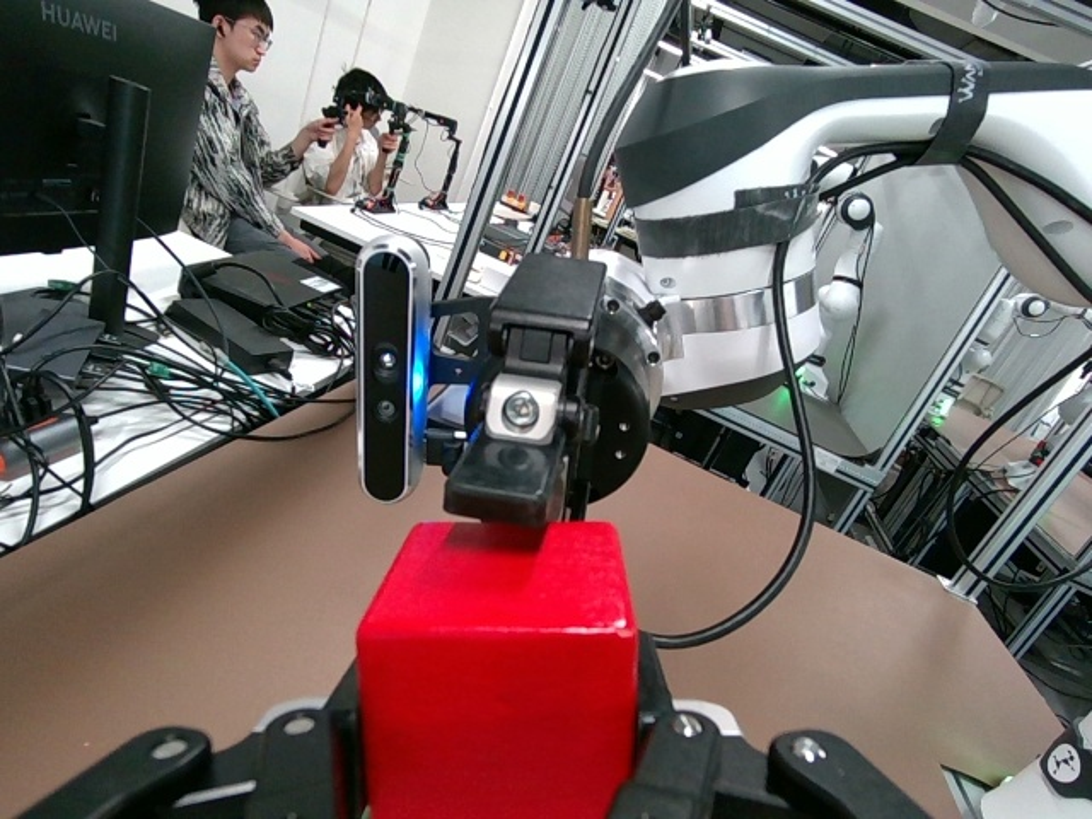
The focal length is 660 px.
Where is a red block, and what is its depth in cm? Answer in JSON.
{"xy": [499, 632], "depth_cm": 11.3}
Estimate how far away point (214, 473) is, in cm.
74.0
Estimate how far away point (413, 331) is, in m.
0.207
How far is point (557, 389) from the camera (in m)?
0.146
